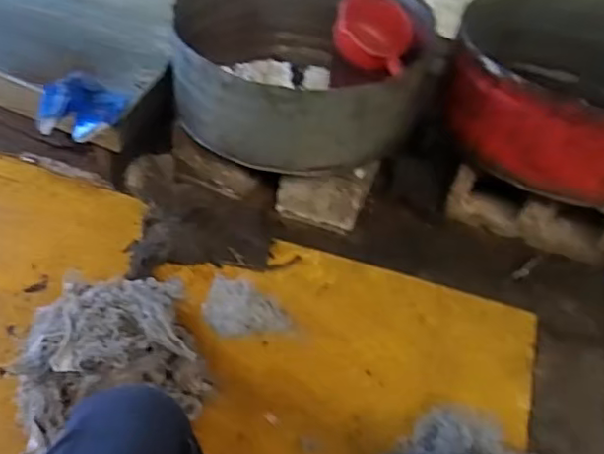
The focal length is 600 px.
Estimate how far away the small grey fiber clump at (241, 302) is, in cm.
115.6
